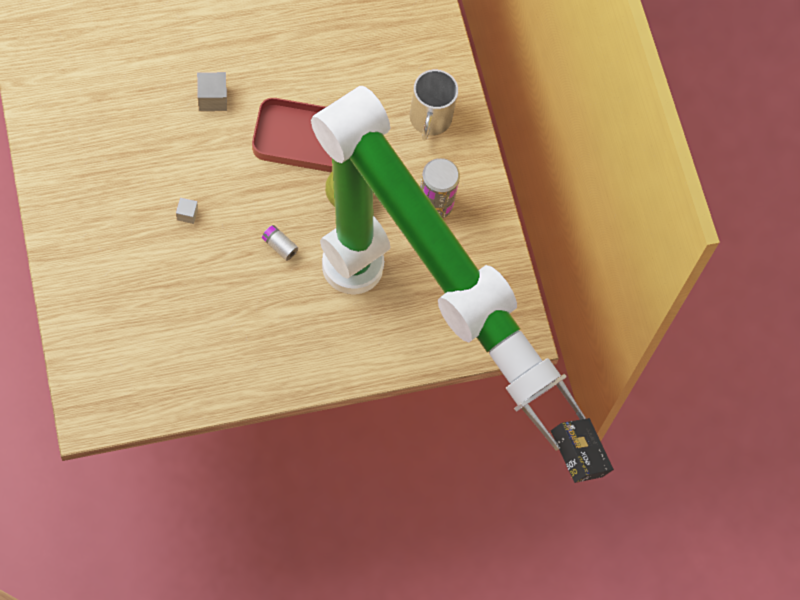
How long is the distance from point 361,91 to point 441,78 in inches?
20.96

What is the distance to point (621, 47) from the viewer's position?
2852 millimetres

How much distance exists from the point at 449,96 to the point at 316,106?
0.24 m

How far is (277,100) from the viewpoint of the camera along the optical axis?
10.271 ft

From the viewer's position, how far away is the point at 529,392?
257.1 cm

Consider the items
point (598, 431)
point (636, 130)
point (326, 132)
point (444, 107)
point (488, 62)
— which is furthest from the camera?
point (488, 62)

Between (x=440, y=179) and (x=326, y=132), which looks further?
(x=440, y=179)

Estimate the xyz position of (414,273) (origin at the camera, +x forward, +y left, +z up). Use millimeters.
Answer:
(3042, -26, 47)

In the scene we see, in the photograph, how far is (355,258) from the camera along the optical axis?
9.538 feet

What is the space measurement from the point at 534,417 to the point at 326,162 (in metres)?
0.77

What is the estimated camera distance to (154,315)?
2.98 metres

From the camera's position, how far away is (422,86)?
3124 mm

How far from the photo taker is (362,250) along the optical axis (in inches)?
114.48

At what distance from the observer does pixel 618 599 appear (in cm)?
345.6

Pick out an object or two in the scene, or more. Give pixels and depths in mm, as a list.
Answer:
- mug (433,102): 3172 mm
- cube (212,91): 3093 mm

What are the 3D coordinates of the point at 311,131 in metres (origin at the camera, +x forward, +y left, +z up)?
(3.132, 0.163, 0.310)

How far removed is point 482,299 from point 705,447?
1.18m
